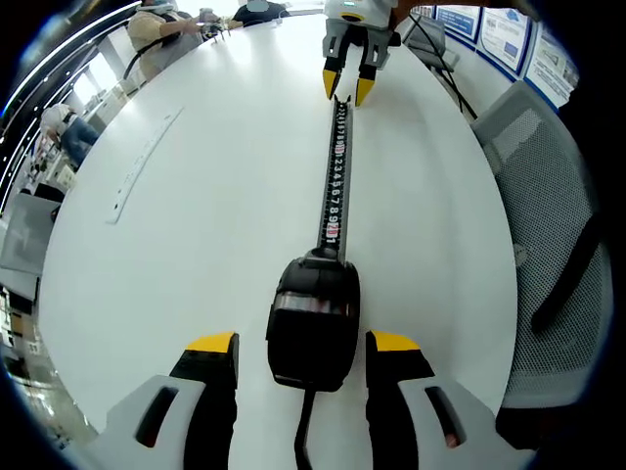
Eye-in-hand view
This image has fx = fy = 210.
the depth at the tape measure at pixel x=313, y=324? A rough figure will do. 8 centimeters
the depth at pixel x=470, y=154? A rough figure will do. 22 centimeters
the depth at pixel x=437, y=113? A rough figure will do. 26 centimeters
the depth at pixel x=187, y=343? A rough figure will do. 17 centimeters
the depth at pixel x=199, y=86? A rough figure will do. 39 centimeters
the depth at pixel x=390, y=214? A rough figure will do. 20 centimeters
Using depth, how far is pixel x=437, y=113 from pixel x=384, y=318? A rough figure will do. 34 centimeters
